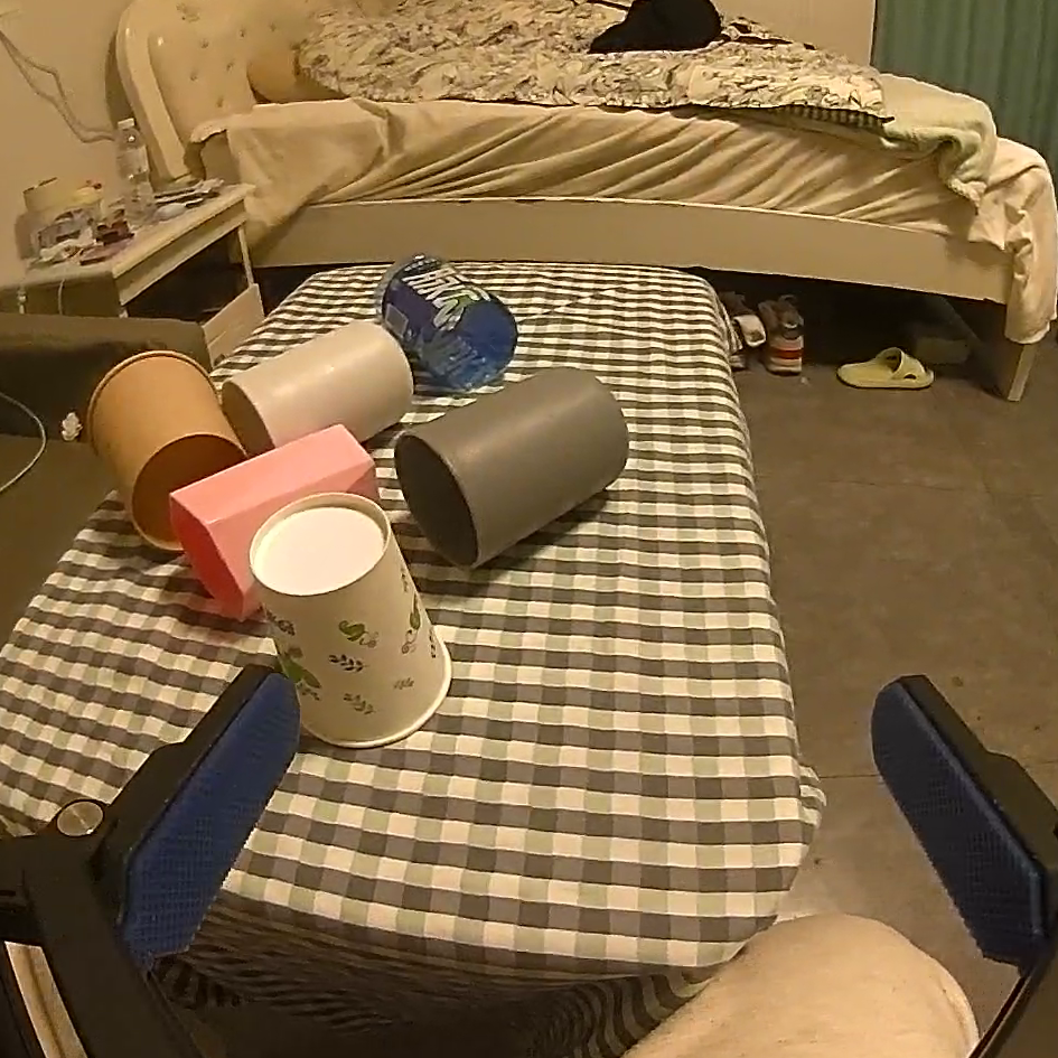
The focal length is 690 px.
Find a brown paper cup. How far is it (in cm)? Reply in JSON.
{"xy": [156, 422], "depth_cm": 30.0}
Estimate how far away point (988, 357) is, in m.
1.54
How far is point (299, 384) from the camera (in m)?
0.35
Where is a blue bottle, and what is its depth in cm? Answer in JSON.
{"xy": [449, 326], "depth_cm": 42.1}
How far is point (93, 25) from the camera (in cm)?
97.6
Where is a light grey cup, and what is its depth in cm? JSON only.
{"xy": [517, 457], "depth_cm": 30.8}
